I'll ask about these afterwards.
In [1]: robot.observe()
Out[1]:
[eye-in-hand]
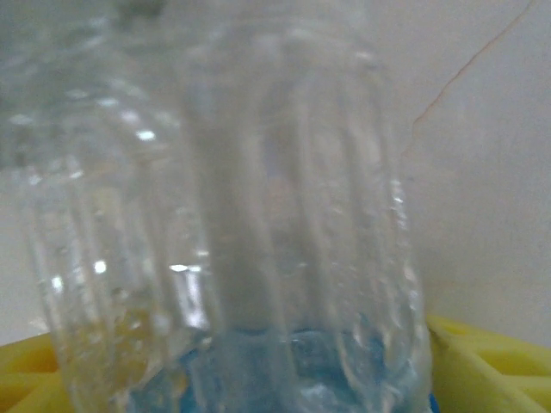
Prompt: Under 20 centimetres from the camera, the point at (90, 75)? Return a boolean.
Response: true

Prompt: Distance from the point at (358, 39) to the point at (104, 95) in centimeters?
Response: 7 centimetres

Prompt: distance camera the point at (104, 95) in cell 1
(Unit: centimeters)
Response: 9 centimetres

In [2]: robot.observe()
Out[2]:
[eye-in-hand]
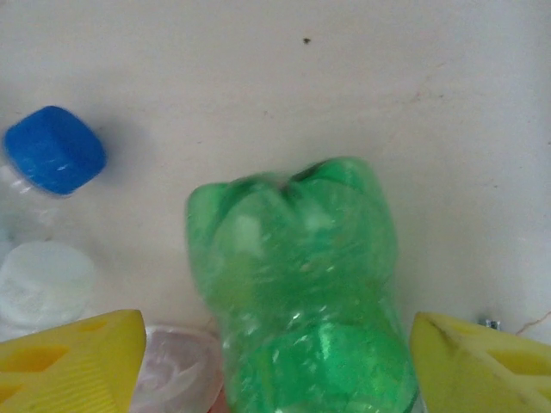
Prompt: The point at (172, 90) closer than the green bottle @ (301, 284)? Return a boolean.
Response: false

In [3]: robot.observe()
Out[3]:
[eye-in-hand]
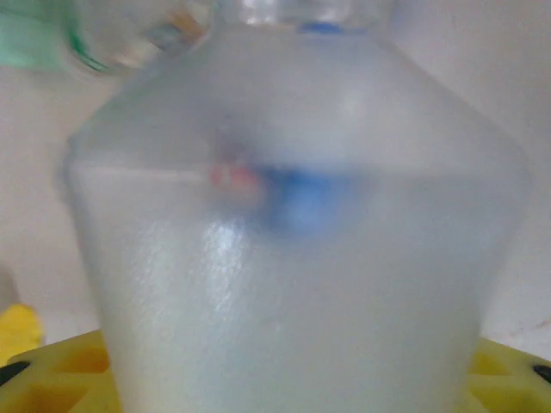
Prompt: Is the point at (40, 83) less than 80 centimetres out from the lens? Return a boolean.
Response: true

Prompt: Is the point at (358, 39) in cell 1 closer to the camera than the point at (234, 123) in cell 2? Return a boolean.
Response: true

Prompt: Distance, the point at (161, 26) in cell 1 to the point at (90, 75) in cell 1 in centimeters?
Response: 2 centimetres

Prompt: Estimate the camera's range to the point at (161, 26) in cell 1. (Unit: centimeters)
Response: 8 centimetres

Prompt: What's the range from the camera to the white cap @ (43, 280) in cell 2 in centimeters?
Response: 12 centimetres

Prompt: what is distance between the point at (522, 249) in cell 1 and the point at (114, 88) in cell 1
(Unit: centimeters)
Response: 12 centimetres

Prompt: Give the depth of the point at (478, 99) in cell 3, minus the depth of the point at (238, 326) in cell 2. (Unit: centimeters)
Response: 4 centimetres

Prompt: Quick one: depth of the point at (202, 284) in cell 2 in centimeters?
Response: 9 centimetres

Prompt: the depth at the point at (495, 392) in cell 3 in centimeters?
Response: 6 centimetres

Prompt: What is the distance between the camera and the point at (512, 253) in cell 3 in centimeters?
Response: 13 centimetres

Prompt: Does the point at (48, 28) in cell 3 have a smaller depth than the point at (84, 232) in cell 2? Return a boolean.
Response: false

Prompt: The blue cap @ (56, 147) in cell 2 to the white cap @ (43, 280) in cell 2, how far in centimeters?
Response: 5 centimetres

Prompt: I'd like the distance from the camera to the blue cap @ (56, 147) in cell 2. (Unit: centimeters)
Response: 12 centimetres

